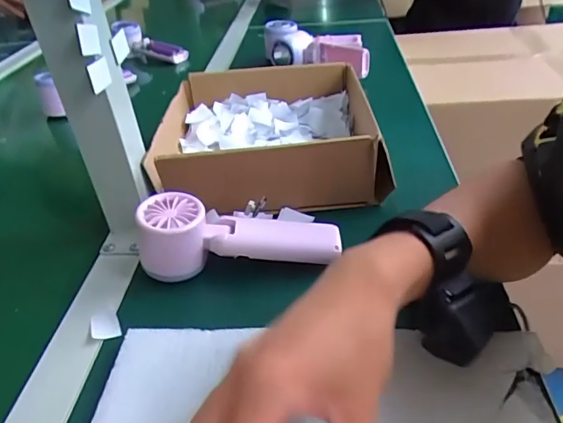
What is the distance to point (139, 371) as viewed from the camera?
30.8 centimetres

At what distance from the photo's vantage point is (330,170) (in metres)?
0.425

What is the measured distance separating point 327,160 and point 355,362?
225 millimetres

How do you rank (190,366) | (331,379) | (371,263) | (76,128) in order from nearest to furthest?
1. (331,379)
2. (371,263)
3. (190,366)
4. (76,128)

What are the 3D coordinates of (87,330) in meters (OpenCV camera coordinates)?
(-0.145, 0.089, 0.349)

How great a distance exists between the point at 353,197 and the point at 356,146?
5.4cm

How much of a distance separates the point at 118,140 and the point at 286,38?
447 mm

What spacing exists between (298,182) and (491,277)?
7.10 inches

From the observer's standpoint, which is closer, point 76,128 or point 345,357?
point 345,357

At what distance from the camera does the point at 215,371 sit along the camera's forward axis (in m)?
0.306

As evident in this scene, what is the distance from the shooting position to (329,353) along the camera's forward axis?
22.6 centimetres

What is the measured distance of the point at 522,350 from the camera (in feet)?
0.997

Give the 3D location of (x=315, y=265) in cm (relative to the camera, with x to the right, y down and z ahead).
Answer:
(2.8, 4.4, 38.1)

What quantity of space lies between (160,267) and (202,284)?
1.75 inches

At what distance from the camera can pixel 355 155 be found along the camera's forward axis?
1.373 ft

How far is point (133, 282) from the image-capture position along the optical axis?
0.392 meters

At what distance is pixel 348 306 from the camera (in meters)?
0.251

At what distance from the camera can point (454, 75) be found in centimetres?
93.2

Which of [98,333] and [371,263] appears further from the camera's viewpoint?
[98,333]

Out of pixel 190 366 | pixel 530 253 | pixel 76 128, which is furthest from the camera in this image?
pixel 76 128

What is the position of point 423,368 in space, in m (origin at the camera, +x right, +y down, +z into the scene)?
(0.090, 0.100, 0.297)

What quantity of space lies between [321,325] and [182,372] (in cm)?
11.8

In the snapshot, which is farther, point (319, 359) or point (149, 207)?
point (149, 207)
